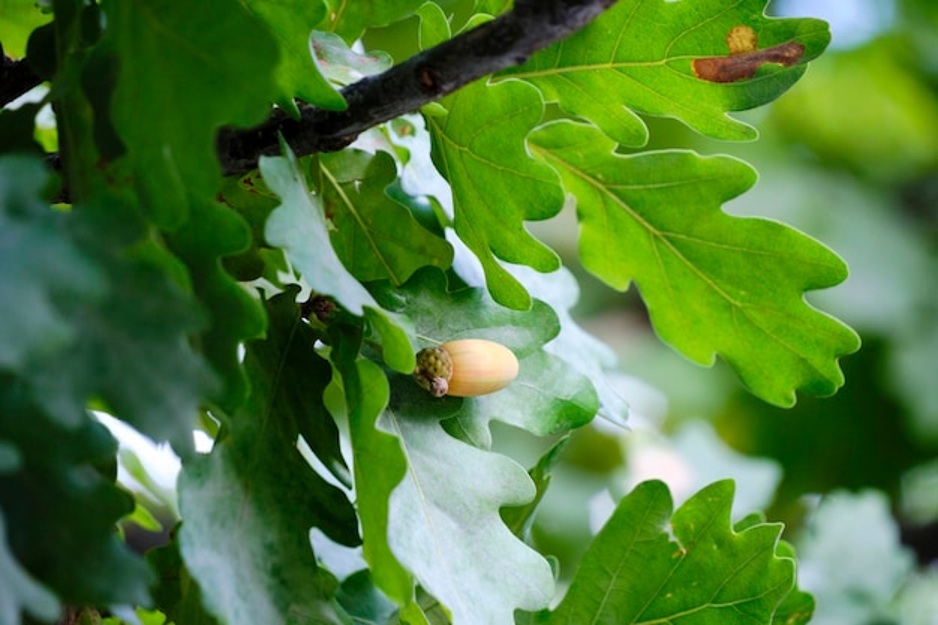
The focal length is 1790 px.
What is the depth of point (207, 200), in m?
0.351
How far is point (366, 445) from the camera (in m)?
0.383
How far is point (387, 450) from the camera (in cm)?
37.8
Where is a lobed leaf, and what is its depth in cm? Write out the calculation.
Position in the image: (704, 260)
Endpoints: (543, 128), (842, 379)
Size in pixels = sqrt((842 - 543)^2 + (379 - 128)^2) = 390 px
Actual size: about 10.2 cm
Distance from the camera = focal length * actual size / size in pixels = 1790 * 10.2 / 390 = 46.8 cm
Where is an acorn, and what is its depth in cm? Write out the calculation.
Position in the image: (465, 367)
Endpoints: (414, 370), (517, 364)
Size in pixels = sqrt((517 - 414)^2 + (370 - 364)^2) = 103 px
Actual size: about 2.5 cm
Distance from the camera = focal length * actual size / size in pixels = 1790 * 2.5 / 103 = 43.4 cm
